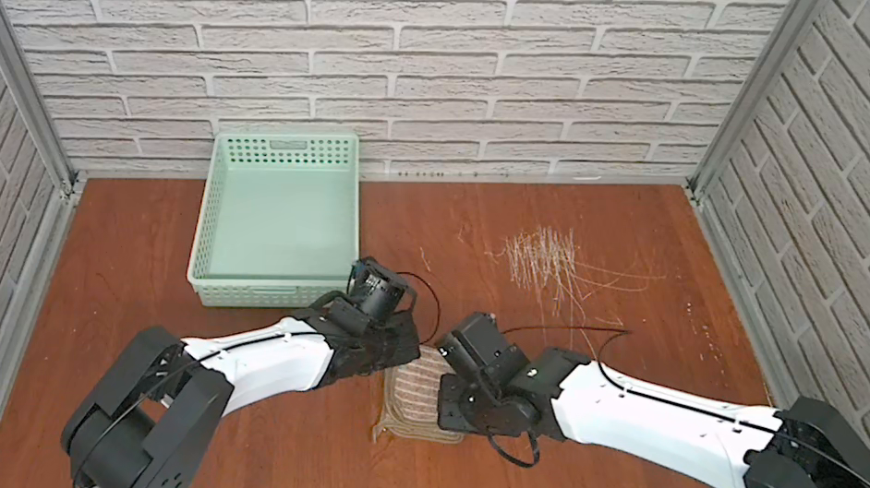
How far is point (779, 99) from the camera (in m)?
1.07
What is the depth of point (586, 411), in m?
0.59
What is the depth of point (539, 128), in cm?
118.8
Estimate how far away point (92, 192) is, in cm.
122.7
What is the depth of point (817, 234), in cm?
97.0
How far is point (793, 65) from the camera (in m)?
1.02
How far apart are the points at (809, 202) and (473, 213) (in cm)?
50.2
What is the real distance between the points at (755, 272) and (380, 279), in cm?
74.4
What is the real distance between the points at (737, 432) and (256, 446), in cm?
60.7
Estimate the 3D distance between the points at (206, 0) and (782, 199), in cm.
93.9
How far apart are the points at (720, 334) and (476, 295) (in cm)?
37.5
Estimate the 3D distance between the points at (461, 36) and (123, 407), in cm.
77.8
